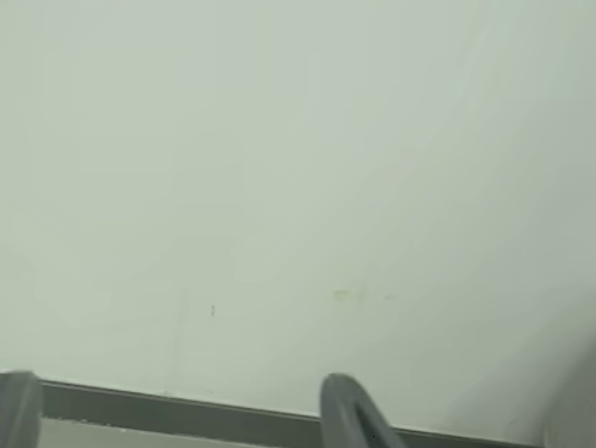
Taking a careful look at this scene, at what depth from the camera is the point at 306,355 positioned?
72.6 cm

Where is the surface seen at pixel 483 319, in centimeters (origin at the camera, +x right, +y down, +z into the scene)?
(18.5, 9.8, 73.6)

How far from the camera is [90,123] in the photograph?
1.912ft

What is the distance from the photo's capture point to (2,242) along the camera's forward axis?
0.61 metres

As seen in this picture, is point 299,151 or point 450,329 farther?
point 450,329

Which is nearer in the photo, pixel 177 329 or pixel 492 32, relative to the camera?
pixel 492 32

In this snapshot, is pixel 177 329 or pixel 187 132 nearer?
pixel 187 132

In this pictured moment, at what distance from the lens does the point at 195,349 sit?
2.301 feet

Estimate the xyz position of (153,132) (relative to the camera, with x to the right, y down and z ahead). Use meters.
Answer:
(-0.120, -0.076, 0.595)

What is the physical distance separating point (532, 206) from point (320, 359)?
9.54 inches

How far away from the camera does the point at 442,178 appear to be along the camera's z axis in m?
0.66

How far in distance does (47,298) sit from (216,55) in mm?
273

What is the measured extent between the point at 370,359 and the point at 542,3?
0.35 metres

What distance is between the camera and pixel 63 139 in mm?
584

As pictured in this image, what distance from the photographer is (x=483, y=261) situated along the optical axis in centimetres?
70.2

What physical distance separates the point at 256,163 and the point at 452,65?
0.558ft

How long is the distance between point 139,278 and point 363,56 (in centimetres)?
27.1

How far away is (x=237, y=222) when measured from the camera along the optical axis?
0.64 metres

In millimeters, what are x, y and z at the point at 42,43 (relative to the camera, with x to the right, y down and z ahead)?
(-197, -140, 549)

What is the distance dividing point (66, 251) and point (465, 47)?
0.37 metres

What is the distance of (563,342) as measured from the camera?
0.77 metres
